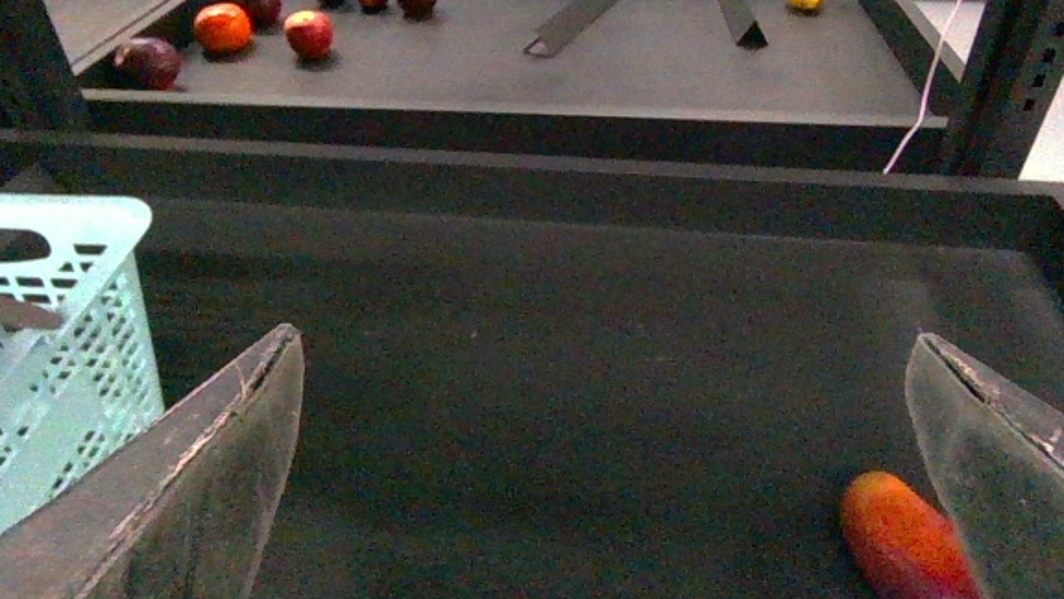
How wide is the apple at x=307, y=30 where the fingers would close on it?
66 millimetres

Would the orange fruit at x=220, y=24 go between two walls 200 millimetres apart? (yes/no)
yes

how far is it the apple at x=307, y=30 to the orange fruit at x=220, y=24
144 millimetres

